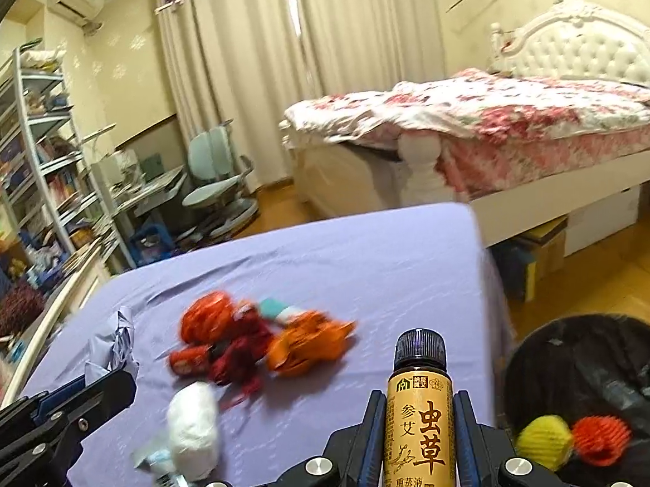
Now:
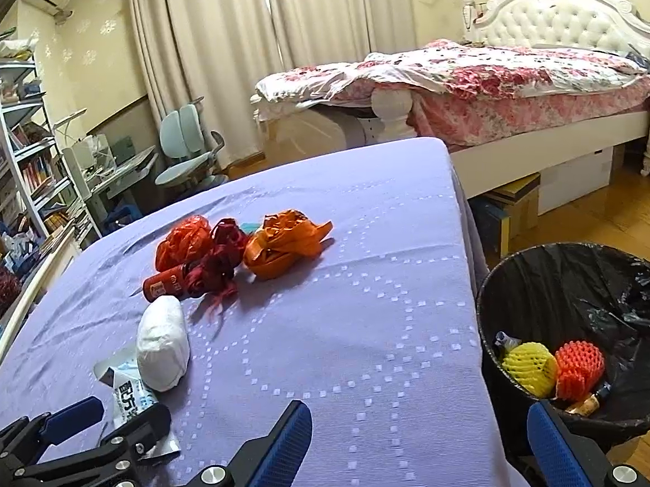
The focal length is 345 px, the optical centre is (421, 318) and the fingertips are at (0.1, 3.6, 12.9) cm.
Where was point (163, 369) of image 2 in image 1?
[197, 464]
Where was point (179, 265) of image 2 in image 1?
[204, 345]
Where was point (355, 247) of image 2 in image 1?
[378, 352]
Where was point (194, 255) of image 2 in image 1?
[218, 338]
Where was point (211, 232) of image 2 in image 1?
[234, 314]
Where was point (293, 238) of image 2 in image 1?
[316, 345]
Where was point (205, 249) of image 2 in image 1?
[228, 333]
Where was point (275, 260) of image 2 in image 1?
[298, 365]
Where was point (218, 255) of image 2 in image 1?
[241, 347]
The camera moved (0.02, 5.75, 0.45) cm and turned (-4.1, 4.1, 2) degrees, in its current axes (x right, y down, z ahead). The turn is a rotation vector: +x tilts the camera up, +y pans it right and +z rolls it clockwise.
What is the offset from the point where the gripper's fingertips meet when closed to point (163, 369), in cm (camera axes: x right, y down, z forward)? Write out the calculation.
In image 1: (197, 464)
Lens distortion: too large to triangulate
Depth ≈ 15.5 cm
Right of the camera ≈ -14.8 cm
Down from the camera ≈ 2.9 cm
From the fingertips = (right, down, depth) - fingertips = (-14.8, 2.9, 15.5) - (0.1, 3.6, 12.9) = (-14.9, -0.7, 2.6) cm
Between the fingers? no
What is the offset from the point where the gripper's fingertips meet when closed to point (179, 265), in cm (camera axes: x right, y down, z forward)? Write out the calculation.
In image 1: (204, 345)
Lens distortion: too large to triangulate
Depth ≈ 23.7 cm
Right of the camera ≈ -20.5 cm
Down from the camera ≈ -4.5 cm
From the fingertips = (right, down, depth) - fingertips = (-20.5, -4.5, 23.7) - (0.1, 3.6, 12.9) = (-20.6, -8.1, 10.8) cm
Between the fingers? no
